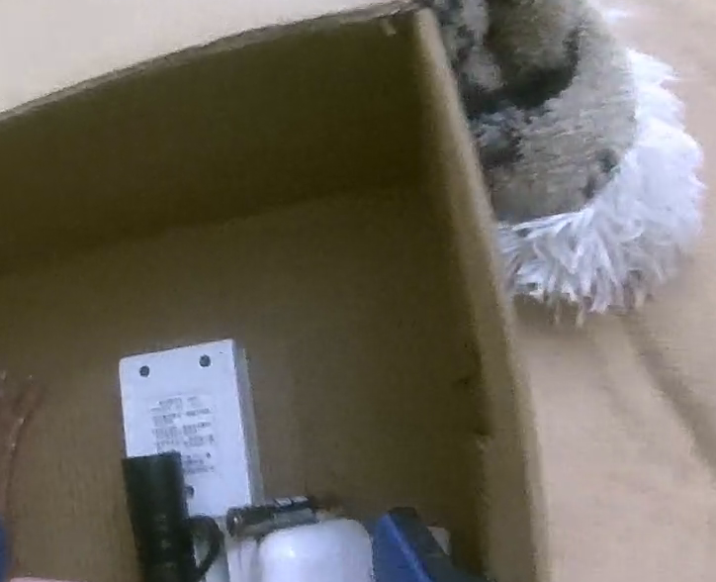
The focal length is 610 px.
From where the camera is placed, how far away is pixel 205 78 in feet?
0.481

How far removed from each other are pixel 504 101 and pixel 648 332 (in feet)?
0.373

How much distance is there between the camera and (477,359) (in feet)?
0.528

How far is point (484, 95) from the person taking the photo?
0.266m

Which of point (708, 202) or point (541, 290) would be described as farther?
point (708, 202)

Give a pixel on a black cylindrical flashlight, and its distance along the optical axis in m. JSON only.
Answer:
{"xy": [169, 579], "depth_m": 0.170}

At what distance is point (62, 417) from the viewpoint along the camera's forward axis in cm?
22.3

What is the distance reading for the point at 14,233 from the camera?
203 millimetres

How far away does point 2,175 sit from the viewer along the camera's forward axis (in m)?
0.164

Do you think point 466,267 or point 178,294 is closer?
point 466,267

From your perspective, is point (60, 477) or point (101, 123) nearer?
point (101, 123)

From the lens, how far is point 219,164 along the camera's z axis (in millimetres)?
193

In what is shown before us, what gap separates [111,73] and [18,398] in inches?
6.22

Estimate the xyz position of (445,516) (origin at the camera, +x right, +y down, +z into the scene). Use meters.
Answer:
(0.033, 0.076, 0.201)

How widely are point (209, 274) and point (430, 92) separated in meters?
0.123

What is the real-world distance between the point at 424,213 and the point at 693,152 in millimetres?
133

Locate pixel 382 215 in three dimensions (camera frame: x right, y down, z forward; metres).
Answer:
(0.010, -0.028, 0.230)

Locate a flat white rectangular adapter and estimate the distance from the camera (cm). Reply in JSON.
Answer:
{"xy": [194, 431], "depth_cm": 19.7}

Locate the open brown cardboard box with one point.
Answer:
(486, 307)

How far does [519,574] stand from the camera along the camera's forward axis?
4.89 inches
